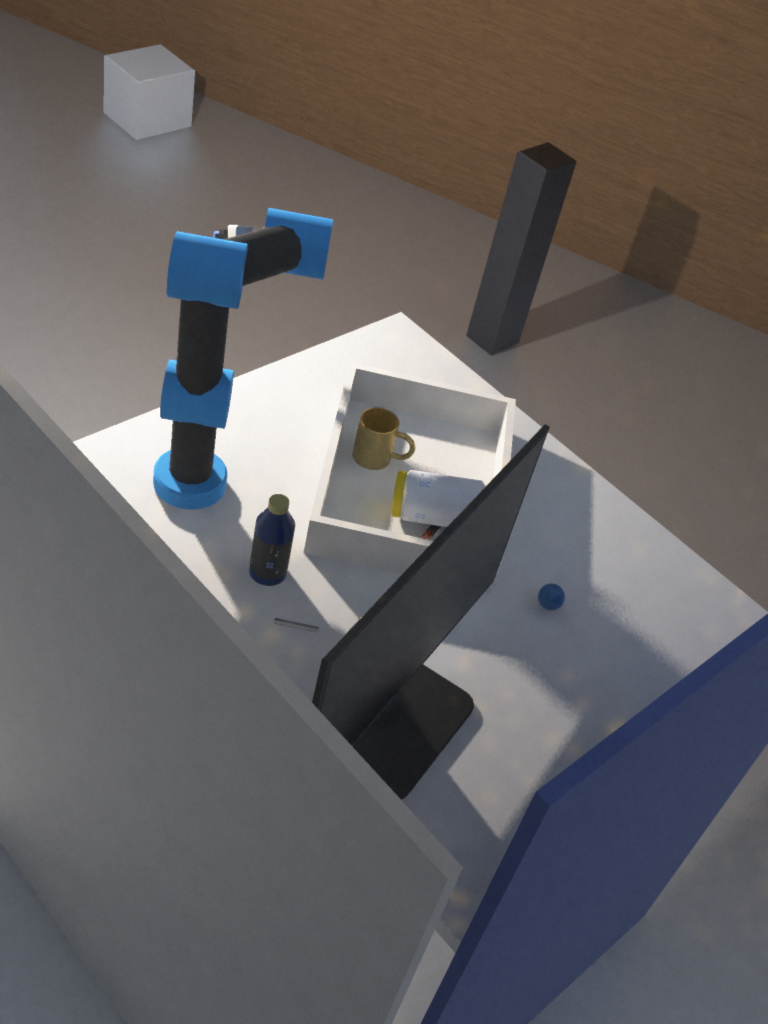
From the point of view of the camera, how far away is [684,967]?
2.496 m

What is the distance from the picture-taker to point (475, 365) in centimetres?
380.3

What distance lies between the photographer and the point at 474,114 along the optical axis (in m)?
4.233

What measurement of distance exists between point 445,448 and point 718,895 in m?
1.252

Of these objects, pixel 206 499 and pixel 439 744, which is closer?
pixel 439 744

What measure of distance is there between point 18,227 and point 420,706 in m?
2.784

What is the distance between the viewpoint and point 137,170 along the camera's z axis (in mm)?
4249

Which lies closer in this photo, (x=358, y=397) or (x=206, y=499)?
(x=206, y=499)

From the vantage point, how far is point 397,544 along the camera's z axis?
6.026 feet

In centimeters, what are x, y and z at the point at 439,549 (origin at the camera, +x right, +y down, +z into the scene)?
(6.5, 4.4, 139.9)

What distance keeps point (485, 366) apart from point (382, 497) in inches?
74.69

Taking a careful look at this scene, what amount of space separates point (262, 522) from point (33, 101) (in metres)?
3.309

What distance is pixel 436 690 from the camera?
67.87 inches

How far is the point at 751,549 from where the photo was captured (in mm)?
3428

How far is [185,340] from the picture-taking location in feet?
5.561

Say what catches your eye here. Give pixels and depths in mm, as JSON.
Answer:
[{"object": "jar", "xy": [432, 496], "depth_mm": 1893}, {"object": "bottle", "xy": [272, 542], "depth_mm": 1750}]

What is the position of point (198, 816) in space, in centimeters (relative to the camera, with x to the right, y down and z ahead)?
(-23.5, 38.6, 152.2)
